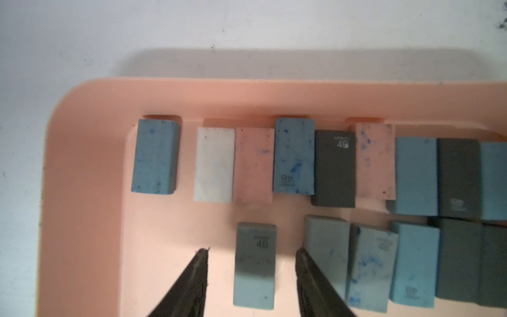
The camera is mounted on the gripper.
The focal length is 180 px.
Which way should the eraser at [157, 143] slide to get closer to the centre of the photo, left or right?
right
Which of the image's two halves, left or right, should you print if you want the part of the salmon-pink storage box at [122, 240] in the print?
left
